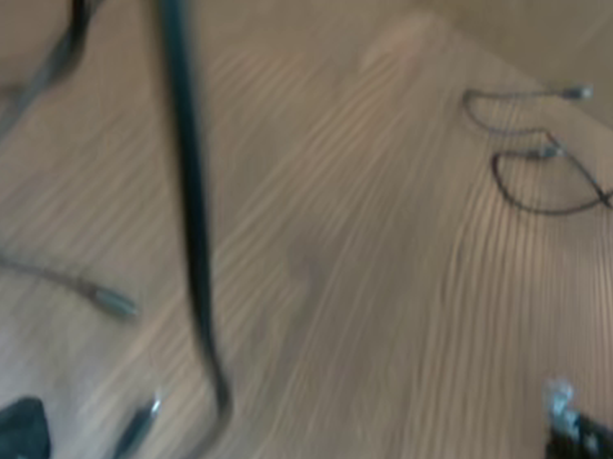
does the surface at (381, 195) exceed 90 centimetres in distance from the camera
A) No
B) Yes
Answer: A
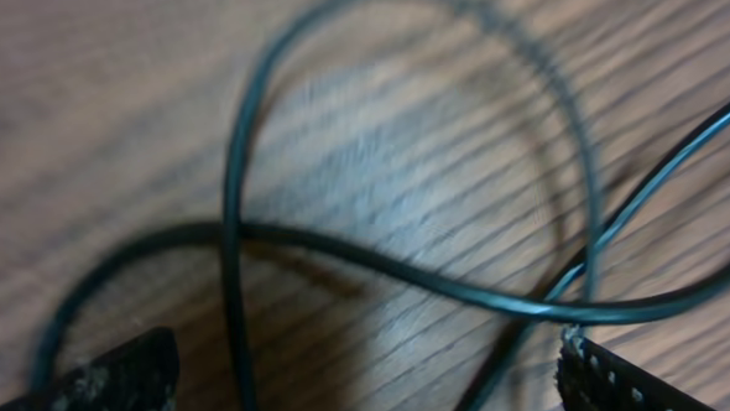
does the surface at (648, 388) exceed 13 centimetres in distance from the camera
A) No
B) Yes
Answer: A
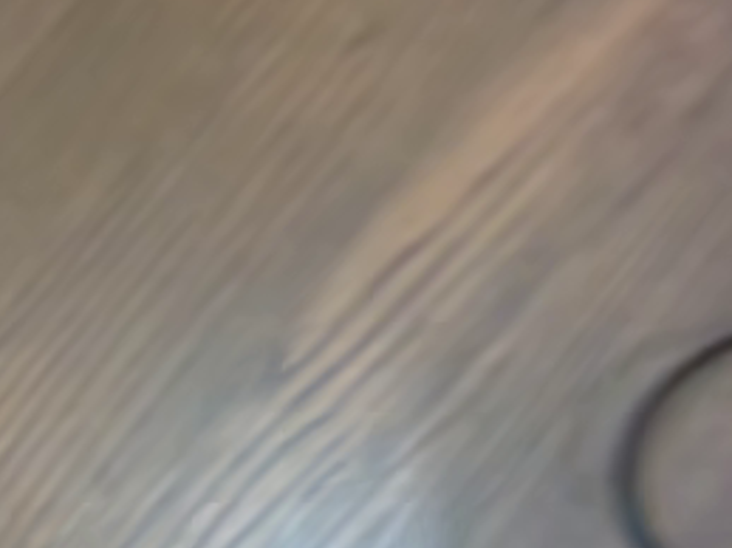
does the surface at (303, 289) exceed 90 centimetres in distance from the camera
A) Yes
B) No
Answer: B
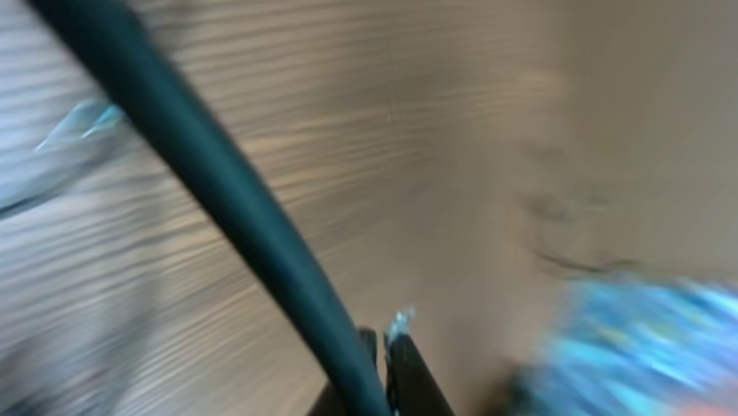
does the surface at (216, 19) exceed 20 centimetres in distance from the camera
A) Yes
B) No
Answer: A
